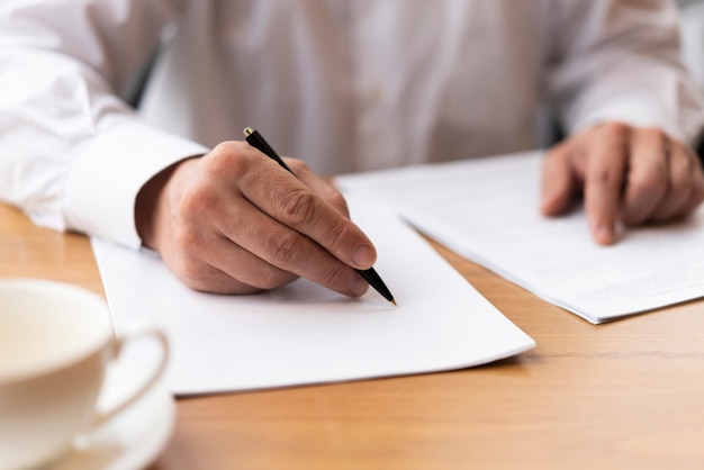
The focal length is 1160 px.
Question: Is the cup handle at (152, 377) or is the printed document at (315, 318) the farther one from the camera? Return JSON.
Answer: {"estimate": "printed document"}

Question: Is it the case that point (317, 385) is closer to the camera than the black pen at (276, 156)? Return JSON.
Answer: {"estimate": true}

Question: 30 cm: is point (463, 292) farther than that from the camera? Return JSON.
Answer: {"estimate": true}

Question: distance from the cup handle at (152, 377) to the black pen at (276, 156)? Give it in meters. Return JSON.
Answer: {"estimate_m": 0.199}

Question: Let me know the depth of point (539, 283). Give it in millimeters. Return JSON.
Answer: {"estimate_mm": 683}

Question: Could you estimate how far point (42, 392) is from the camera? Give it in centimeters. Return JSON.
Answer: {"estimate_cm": 44.7}

